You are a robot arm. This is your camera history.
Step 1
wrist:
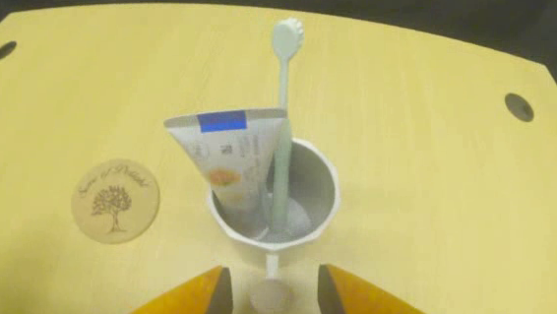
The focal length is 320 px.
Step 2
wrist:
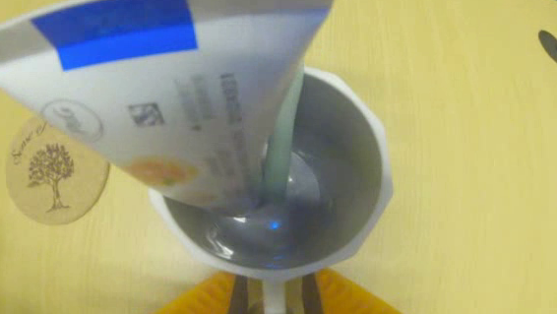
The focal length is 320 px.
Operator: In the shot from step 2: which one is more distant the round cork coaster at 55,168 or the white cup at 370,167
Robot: round cork coaster
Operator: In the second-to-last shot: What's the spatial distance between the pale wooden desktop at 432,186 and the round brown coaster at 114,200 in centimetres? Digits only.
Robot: 30.2
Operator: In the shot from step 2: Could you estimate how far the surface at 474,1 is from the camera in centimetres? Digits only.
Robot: 25.7
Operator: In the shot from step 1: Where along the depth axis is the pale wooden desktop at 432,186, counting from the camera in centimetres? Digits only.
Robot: 28.5
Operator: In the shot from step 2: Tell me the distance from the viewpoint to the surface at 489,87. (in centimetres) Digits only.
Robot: 22.4
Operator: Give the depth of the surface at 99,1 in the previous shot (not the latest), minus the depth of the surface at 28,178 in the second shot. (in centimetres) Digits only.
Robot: 37.9
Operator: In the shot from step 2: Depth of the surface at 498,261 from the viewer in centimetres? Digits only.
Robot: 18.4
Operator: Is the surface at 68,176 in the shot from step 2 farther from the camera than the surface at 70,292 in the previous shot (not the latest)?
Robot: Nope.
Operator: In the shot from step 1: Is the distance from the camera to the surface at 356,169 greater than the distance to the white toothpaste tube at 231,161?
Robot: Yep.
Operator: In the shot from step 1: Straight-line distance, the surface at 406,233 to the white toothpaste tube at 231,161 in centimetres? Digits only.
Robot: 20.1
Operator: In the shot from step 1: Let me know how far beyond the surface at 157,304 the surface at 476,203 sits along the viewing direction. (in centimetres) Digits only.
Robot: 16.7
